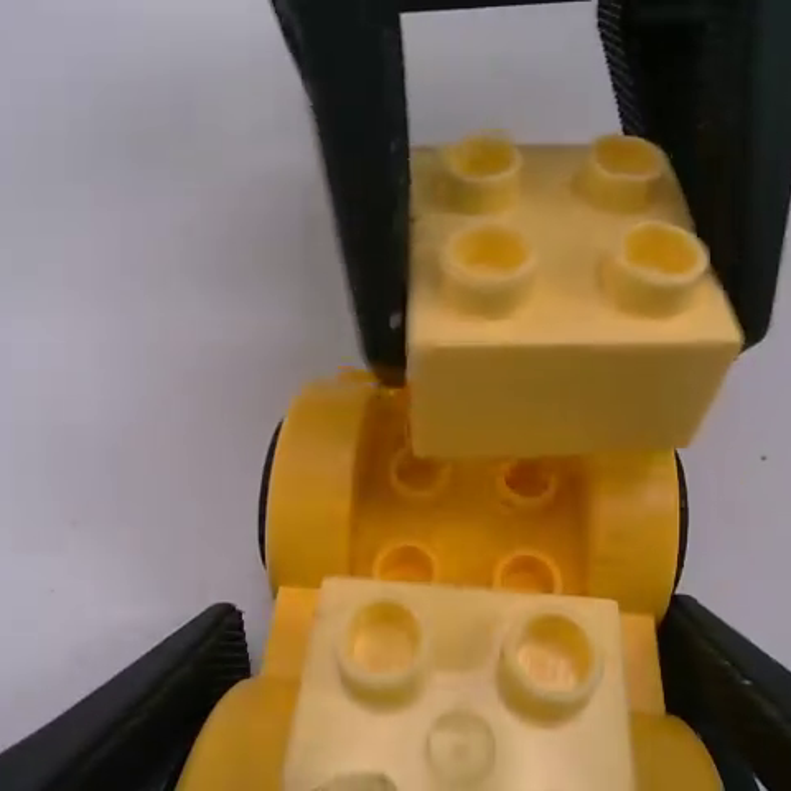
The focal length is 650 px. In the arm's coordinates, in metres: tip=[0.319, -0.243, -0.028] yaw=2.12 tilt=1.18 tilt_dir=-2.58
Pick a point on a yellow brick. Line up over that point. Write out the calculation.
Yellow brick: at (458, 725)
Where the gripper would land: (450, 635)
Gap right in the image ≈ 0.001 m
Gap up in the image ≈ -0.021 m
Image right, in the arm's axes = (cos(yaw), sin(yaw)) = (cos(2.12), sin(2.12)) = (-0.522, 0.853)
Image up, in the arm's axes = (-sin(yaw), cos(yaw)) = (-0.853, -0.522)
Move = gap right · image right + gap up · image up = 0.001 · (-0.522, 0.853) + (-0.021) · (-0.853, -0.522) = (0.017, 0.012) m
New position = tip + move = (0.319, -0.243) + (0.017, 0.012) = (0.336, -0.231) m
Length of the move = √(0.017² + 0.012²) = 0.021 m
Lined up before moving (within 0.02 m)? 0.021 ≥ 0.02, so no
